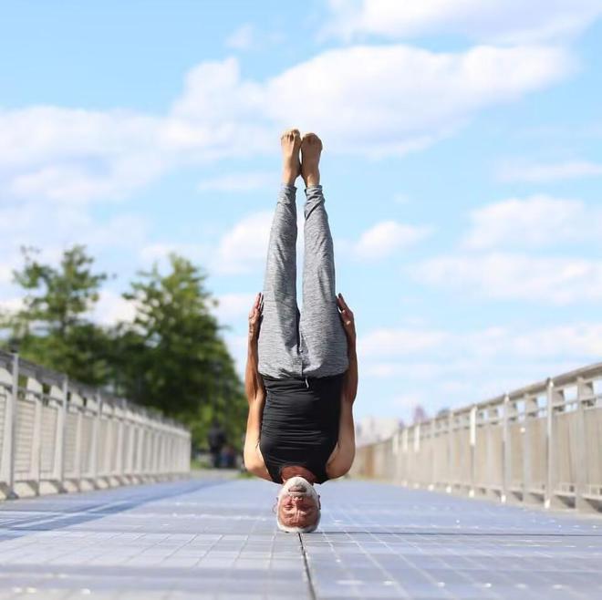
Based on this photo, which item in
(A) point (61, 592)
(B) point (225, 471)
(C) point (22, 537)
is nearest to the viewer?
(A) point (61, 592)

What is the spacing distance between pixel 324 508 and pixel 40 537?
683cm

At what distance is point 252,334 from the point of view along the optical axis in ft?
29.9

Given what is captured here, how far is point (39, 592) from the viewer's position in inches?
202

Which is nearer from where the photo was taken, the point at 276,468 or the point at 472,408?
the point at 276,468

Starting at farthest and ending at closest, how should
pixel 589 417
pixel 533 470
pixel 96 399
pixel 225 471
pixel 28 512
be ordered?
1. pixel 225 471
2. pixel 96 399
3. pixel 533 470
4. pixel 589 417
5. pixel 28 512

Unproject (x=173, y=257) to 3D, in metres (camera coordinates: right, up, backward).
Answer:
(-6.42, 2.14, -72.31)

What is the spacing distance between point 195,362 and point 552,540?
2329 inches

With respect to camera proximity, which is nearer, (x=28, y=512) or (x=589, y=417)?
(x=28, y=512)

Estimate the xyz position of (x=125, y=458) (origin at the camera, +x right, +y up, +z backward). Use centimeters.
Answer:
(-318, -287, -2598)

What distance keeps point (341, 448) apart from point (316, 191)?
5.59 feet

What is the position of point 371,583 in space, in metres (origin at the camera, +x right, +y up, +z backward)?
(0.28, -1.14, -5.76)

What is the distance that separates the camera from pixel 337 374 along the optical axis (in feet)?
29.4

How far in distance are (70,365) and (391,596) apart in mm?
60300

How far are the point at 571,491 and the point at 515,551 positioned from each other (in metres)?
7.73

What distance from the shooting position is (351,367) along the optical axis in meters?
9.11

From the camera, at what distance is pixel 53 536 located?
27.3 ft

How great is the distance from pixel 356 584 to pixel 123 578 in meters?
0.92

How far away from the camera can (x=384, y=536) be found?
361 inches

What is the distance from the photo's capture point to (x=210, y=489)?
2430 centimetres

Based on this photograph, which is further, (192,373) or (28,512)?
(192,373)

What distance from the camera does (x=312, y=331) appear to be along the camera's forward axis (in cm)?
891

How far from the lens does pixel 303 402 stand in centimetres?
896
